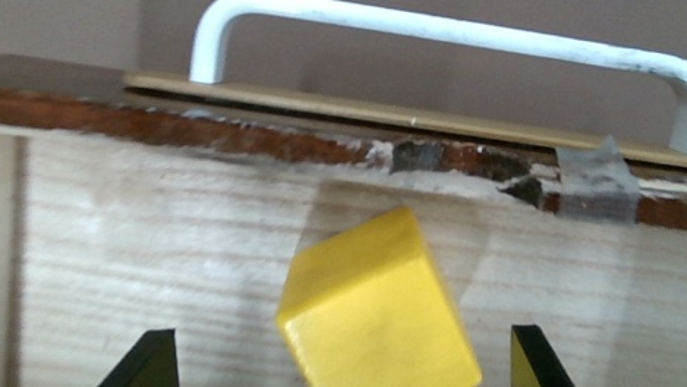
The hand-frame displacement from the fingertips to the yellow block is 0.9 cm to the right, 0.3 cm up and 0.2 cm forward.
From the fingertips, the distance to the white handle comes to 9.5 cm.
